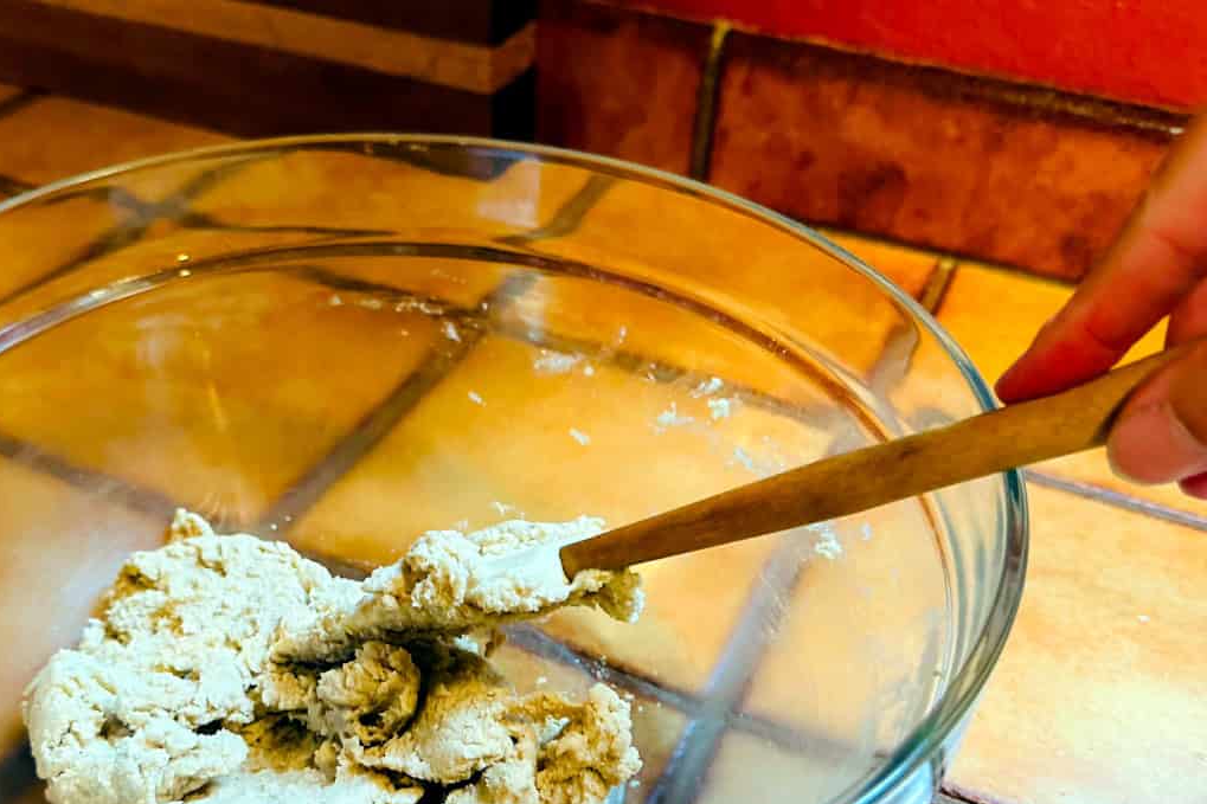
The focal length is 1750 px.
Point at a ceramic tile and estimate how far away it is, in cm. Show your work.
Position in the image: (569, 474)
Opposite edges: (377, 448), (774, 541)
Size in pixels = sqrt((774 - 377)^2 + (541 - 448)^2) = 408 px
Physical size ≈ 12.1 cm
Distance = focal length * physical size / size in pixels = 1750 * 12.1 / 408 = 51.9 cm
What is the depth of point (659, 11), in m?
0.622
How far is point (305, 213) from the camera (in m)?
0.534
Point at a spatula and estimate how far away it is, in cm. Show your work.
Position in the image: (875, 474)
Opposite edges: (560, 563), (1166, 358)
Size in pixels = sqrt((1166 - 560)^2 + (563 - 358)^2) = 640 px
Physical size ≈ 13.6 cm
Distance = focal length * physical size / size in pixels = 1750 * 13.6 / 640 = 37.2 cm
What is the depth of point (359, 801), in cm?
41.1
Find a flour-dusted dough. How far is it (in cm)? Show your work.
Position in the image: (326, 741)
Opposite edges: (36, 750), (629, 728)
Size in pixels = sqrt((629 - 36)^2 + (750 - 728)^2) = 593 px
Physical size ≈ 14.2 cm
Distance = focal length * physical size / size in pixels = 1750 * 14.2 / 593 = 41.9 cm
